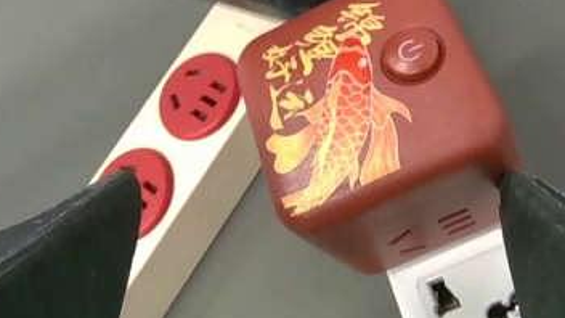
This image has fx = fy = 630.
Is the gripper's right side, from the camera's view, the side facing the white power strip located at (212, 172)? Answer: no
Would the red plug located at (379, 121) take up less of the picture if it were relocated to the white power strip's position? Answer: yes
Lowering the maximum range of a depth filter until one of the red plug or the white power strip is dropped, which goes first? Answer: the white power strip
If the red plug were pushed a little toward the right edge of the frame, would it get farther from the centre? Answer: yes
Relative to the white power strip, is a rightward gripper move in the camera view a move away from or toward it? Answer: away from
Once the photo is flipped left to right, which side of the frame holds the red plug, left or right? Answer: left
